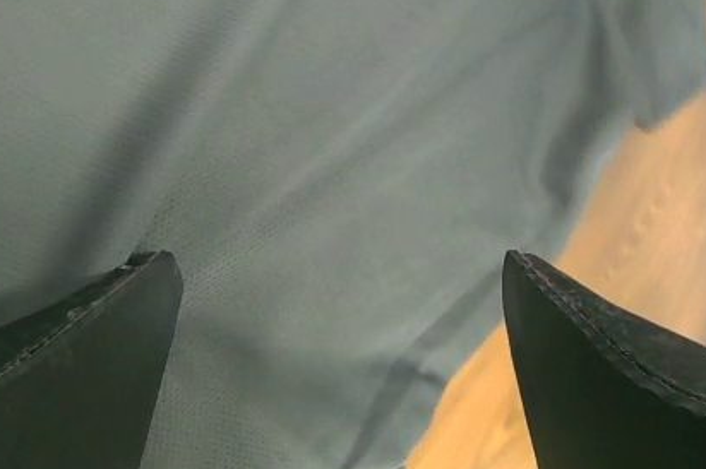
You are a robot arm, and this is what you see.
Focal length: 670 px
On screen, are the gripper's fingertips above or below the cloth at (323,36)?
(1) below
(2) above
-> 1
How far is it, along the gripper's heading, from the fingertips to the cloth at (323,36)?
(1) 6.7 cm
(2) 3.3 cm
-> 1
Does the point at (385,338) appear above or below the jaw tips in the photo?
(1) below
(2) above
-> 1
